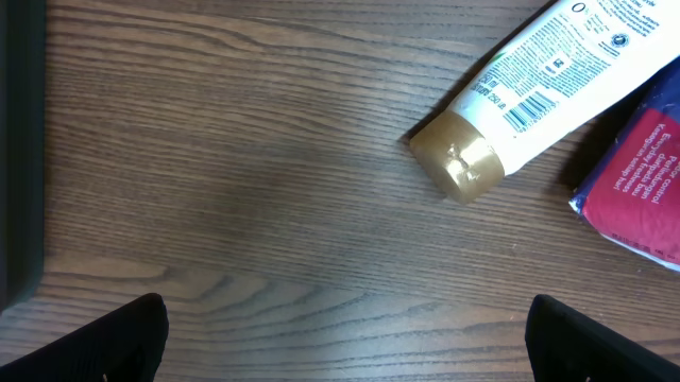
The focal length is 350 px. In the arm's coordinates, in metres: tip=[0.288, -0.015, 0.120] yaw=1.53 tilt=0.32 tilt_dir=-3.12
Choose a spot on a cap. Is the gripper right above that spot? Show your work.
Cap: at (454, 153)
Spot straight below the gripper: (343, 217)
Offset right in the picture: about 0.054 m
Offset up in the picture: about 0.043 m
Picture right, in the arm's axes = (cos(yaw), sin(yaw)) = (cos(1.53), sin(1.53)) = (0.041, 0.999)
Picture up, in the arm's axes = (-sin(yaw), cos(yaw)) = (-0.999, 0.041)
Move = offset right * picture right + offset up * picture up = 0.054 * (0.041, 0.999) + 0.043 * (-0.999, 0.041) = (-0.041, 0.056) m
Target = tip + move = (0.288, -0.015) + (-0.041, 0.056) = (0.247, 0.041) m
Length of the move = sqrt((-0.041)^2 + 0.056^2) = 0.069 m
Lined up (within 0.02 m)? 0.069 >= 0.02, so no
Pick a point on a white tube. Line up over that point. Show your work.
White tube: at (598, 44)
Spot straight below the gripper: (343, 217)
Offset right in the picture: about 0.126 m
Offset up in the picture: about 0.098 m
Picture right, in the arm's axes = (cos(yaw), sin(yaw)) = (cos(1.53), sin(1.53)) = (0.041, 0.999)
Picture up, in the arm's axes = (-sin(yaw), cos(yaw)) = (-0.999, 0.041)
Move = offset right * picture right + offset up * picture up = 0.126 * (0.041, 0.999) + 0.098 * (-0.999, 0.041) = (-0.093, 0.130) m
Target = tip + move = (0.288, -0.015) + (-0.093, 0.130) = (0.195, 0.115) m
Length of the move = sqrt((-0.093)^2 + 0.130^2) = 0.160 m
Already lined up (within 0.02 m)? 0.160 >= 0.02, so no
